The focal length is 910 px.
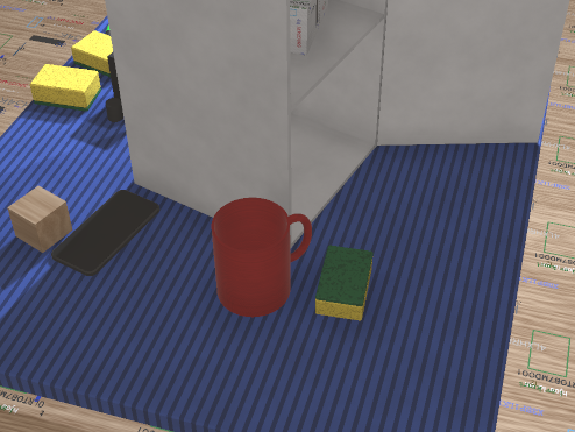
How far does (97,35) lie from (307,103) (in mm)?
383

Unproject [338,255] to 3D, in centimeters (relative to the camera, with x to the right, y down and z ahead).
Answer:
(6.2, 4.8, 110.8)

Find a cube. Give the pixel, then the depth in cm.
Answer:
(40, 219), 113.3 cm

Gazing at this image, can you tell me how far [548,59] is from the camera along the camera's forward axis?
1205mm

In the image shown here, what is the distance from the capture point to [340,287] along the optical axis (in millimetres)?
1072

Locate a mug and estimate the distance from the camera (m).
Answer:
[255, 270], 1.028 m

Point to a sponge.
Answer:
[343, 283]

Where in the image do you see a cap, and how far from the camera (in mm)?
(114, 110), 1336 mm

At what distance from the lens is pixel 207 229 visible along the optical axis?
1.188 m

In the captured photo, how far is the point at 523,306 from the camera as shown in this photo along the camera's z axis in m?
2.254

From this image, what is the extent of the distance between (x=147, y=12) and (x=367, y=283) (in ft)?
1.328

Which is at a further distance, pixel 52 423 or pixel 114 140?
pixel 52 423

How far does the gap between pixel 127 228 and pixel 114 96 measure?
0.279 meters

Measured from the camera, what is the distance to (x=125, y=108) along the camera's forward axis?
1.162 metres

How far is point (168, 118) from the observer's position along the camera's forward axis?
1126 mm

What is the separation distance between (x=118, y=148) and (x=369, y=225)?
0.384 meters

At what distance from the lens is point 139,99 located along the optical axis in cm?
113.5

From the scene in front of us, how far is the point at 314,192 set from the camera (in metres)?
1.228

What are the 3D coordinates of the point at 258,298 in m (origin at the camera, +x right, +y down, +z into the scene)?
(-0.033, 0.096, 1.061)
